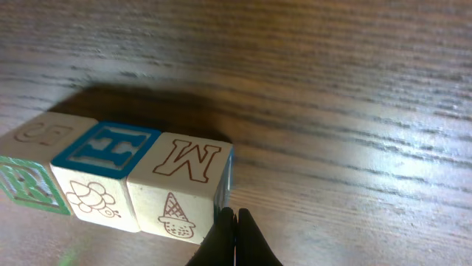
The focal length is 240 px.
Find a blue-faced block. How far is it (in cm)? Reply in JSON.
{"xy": [94, 165], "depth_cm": 8.3}
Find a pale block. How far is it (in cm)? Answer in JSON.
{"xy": [32, 144], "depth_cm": 9.0}
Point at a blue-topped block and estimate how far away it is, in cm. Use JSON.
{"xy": [104, 154], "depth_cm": 8.7}
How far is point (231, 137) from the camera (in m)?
0.097
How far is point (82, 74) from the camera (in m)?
0.095
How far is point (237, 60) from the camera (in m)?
0.079
